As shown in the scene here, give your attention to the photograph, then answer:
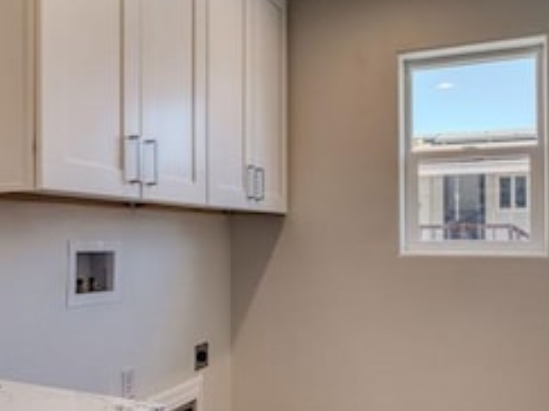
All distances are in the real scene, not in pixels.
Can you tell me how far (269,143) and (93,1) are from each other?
115cm

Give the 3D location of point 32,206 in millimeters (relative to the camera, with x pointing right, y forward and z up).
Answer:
(-741, 1682, -8)

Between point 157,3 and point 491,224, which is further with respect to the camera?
point 491,224

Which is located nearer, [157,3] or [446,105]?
[157,3]

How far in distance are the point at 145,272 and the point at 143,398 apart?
487 millimetres

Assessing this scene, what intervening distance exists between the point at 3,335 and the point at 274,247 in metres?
1.40

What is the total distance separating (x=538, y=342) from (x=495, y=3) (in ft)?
4.66

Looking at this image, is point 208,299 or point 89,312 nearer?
point 89,312

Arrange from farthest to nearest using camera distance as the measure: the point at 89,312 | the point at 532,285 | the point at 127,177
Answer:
the point at 532,285
the point at 89,312
the point at 127,177

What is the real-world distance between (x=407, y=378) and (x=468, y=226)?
0.73 meters

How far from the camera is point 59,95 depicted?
1374 millimetres

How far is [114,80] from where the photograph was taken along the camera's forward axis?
1.57 m

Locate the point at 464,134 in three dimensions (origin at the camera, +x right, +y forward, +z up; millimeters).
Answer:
(846, 2499, 310)

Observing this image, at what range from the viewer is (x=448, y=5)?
2458 mm

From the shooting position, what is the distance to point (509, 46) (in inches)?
94.7

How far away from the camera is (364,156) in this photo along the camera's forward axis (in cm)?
256

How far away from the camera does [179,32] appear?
1.88 meters

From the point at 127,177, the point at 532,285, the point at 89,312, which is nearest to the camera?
the point at 127,177

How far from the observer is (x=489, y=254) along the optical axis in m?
2.37

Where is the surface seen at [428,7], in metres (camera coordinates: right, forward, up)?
(0.67, 2.49, 0.86)

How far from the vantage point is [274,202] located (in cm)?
255

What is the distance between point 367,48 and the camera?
259 centimetres

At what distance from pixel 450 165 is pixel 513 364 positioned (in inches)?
35.2
